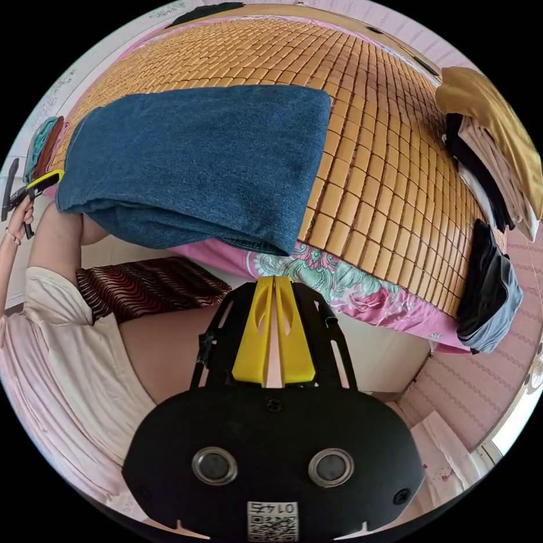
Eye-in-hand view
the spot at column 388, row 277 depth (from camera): 18.1 cm
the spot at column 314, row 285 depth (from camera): 19.8 cm
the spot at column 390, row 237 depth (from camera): 17.6 cm
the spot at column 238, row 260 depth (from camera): 19.4 cm
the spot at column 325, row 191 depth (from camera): 16.9 cm
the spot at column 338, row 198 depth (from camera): 16.9 cm
